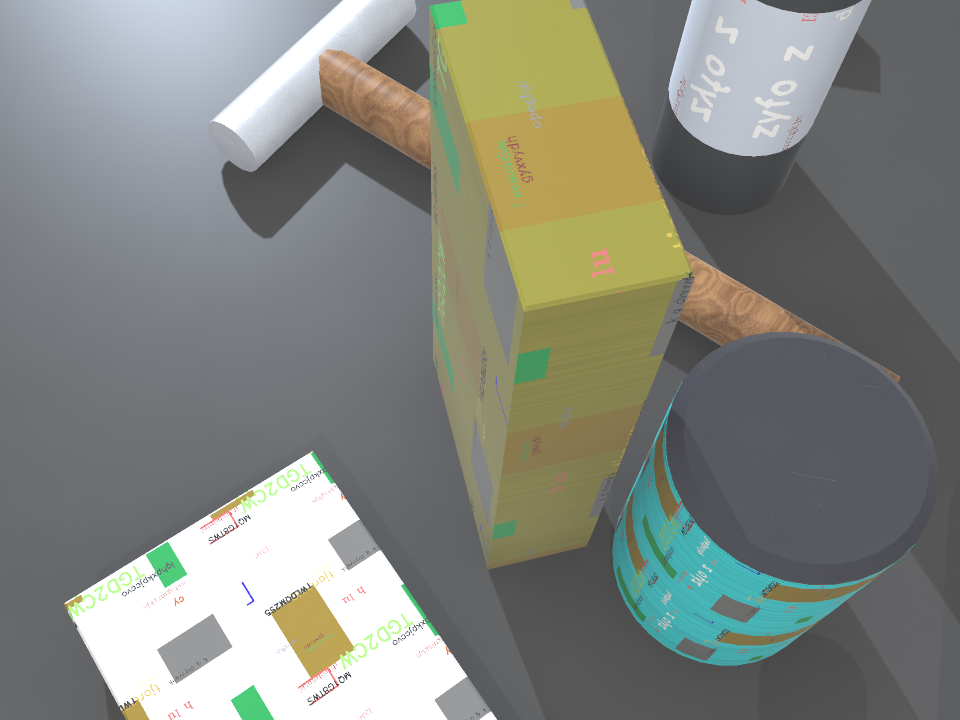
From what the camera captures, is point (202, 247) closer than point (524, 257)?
No

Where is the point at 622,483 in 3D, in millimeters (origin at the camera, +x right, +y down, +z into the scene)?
(53, 46, 397)

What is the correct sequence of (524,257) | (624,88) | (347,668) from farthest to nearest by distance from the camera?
1. (624,88)
2. (347,668)
3. (524,257)

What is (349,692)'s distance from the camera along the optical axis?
32.2 centimetres

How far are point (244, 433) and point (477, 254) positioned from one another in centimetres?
17.5

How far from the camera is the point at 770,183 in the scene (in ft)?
1.448

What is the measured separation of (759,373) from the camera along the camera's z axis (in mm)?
296

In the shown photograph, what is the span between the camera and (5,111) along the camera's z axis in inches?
18.40

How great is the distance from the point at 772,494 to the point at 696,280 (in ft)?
0.478

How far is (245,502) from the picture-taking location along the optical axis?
1.143ft

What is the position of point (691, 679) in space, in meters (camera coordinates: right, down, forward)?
(0.072, 0.109, 0.365)

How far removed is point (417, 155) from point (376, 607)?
19.8 cm

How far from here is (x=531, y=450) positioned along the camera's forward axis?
0.286 m

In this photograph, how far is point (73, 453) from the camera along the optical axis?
1.296ft

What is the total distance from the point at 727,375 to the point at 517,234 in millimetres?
98

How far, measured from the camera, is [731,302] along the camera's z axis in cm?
40.5

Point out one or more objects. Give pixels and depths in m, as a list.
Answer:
- can (771, 496): 0.279 m

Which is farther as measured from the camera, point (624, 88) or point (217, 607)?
point (624, 88)
